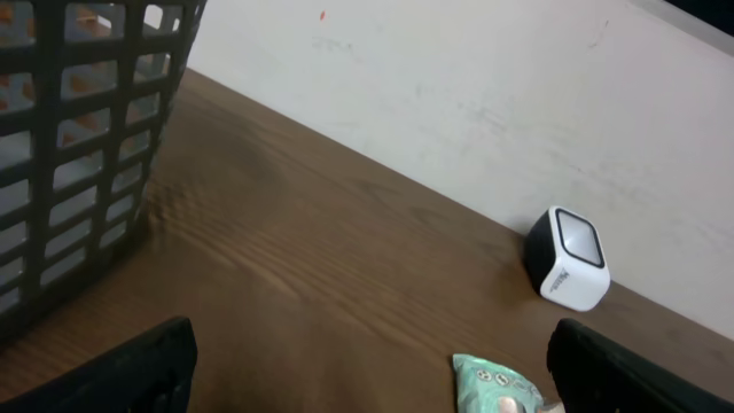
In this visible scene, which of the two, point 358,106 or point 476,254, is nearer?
point 476,254

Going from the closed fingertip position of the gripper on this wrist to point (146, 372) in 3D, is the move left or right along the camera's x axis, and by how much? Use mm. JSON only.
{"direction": "left", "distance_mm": 48}

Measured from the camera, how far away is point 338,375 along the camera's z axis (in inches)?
10.80

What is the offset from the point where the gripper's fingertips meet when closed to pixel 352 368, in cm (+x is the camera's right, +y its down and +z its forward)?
(-1.2, 9.0, 18.9)

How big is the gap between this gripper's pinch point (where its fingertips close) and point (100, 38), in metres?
0.144

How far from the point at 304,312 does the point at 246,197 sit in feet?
0.495

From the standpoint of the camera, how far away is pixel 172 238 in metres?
0.309

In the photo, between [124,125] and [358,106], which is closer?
[124,125]

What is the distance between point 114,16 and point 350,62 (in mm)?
444

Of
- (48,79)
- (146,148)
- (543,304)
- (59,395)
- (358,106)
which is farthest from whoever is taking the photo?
(358,106)

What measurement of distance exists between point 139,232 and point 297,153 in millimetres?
257

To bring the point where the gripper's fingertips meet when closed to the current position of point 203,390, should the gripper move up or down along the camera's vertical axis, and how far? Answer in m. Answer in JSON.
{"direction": "down", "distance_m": 0.079}

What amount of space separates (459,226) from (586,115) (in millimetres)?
241

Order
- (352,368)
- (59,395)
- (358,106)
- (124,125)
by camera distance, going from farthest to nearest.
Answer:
(358,106)
(352,368)
(124,125)
(59,395)

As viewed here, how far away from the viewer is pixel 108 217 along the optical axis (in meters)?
0.209

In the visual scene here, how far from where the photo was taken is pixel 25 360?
0.656 feet

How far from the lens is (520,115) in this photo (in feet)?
1.794

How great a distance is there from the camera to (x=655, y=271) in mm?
619

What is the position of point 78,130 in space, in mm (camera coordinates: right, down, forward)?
(-127, -33, 160)

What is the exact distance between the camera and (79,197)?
7.10 inches

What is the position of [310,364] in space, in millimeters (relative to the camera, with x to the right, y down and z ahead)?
(-44, 115, 272)

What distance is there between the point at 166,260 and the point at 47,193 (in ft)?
0.480

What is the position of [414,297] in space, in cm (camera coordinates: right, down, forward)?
(4.6, 9.3, 38.2)

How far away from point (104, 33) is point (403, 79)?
45.4 centimetres

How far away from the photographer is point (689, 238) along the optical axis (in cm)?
58.4

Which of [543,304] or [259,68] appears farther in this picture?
[259,68]

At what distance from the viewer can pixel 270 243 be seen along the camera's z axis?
1.168ft
